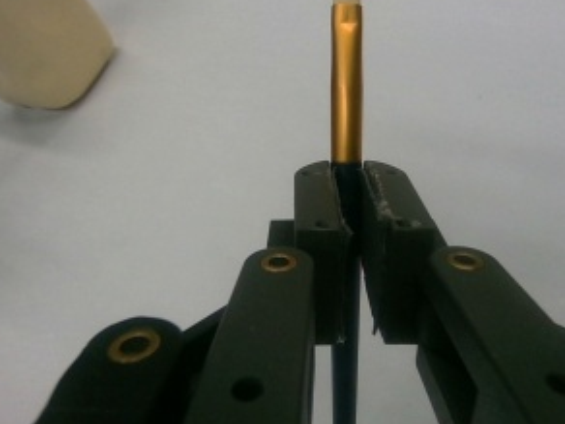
(1) What's the range from the camera to the spot at pixel (x=111, y=16)? Reply in plain English.
Solution: The spot at pixel (x=111, y=16) is at a depth of 0.399 m.
(2) Can you tell me which is farther away, the spot at pixel (x=103, y=248) or the spot at pixel (x=407, y=337)? Reply in plain English.
Solution: Comparing the spot at pixel (x=103, y=248) with the spot at pixel (x=407, y=337), the object at greater depth is the spot at pixel (x=103, y=248).
(3) What's the z-distance of the spot at pixel (x=449, y=16) from the camera? Reply in plain English.
Solution: The image puts the spot at pixel (x=449, y=16) at a depth of 0.267 m.
